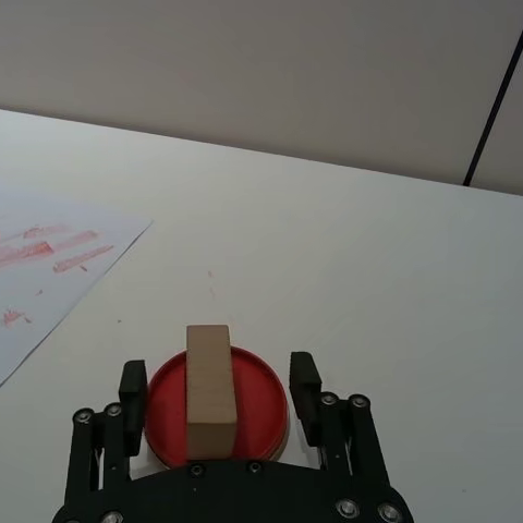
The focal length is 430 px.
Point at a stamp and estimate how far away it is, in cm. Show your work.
Location: (210, 406)
Opposite edges: (187, 392), (235, 391)
Apparent size = √((235 - 187)² + (392 - 391)²) = 48 px
Actual size ≈ 1.7 cm
Depth = focal length · actual size / apparent size = 430 · 1.7 / 48 = 15.2 cm
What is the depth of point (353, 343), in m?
0.222
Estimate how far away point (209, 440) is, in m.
0.146
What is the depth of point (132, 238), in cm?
29.5
